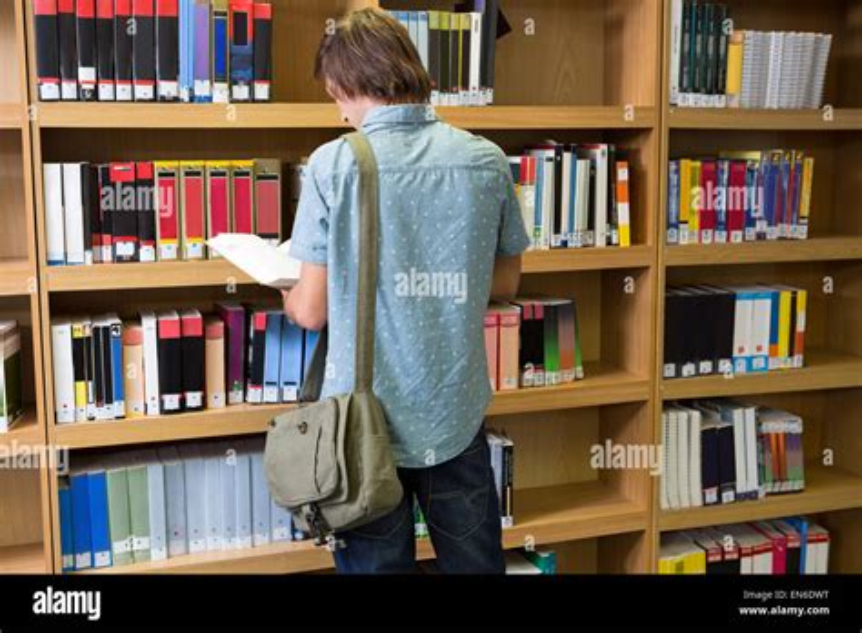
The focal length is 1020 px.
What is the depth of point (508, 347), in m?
2.697
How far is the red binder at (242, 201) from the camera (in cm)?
245.0
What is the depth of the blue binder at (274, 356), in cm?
250.4
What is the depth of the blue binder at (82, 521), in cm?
241.6
